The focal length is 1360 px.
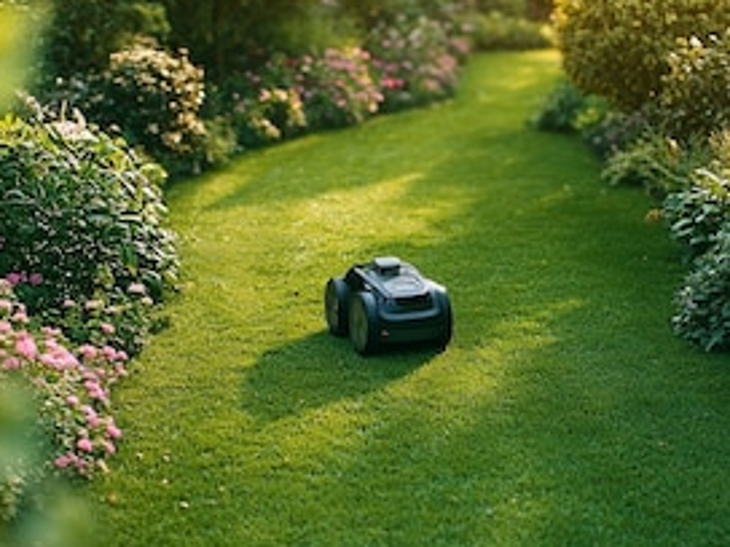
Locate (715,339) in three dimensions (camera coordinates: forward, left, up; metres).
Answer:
(9.56, -2.47, -0.46)

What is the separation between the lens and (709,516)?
720 cm

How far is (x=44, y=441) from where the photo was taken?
7.55m

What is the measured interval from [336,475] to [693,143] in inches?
277

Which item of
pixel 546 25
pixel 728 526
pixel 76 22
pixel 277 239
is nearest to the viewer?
pixel 728 526

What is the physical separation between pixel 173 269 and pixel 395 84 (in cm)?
906

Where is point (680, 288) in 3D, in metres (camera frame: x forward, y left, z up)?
(10.98, -2.55, -0.12)

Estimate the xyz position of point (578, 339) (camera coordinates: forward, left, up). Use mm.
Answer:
(9831, -1544, -476)

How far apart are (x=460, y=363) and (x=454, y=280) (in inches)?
80.2

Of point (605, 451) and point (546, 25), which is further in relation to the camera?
point (546, 25)

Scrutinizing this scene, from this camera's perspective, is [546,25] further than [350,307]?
Yes

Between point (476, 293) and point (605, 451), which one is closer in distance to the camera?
point (605, 451)

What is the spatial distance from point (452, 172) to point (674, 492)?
27.3 feet

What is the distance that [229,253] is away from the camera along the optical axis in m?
12.3

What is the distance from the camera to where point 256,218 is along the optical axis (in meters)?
13.4

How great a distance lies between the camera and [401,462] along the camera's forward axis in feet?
25.7

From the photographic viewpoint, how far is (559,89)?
60.1 feet

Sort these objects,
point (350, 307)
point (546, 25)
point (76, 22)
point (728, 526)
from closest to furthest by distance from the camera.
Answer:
1. point (728, 526)
2. point (350, 307)
3. point (76, 22)
4. point (546, 25)

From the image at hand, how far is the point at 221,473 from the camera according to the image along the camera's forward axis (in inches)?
308

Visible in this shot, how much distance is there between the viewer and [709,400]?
344 inches

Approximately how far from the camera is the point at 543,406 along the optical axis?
8.62 metres

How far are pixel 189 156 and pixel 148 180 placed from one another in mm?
3477

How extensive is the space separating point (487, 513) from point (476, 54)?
18.8 metres
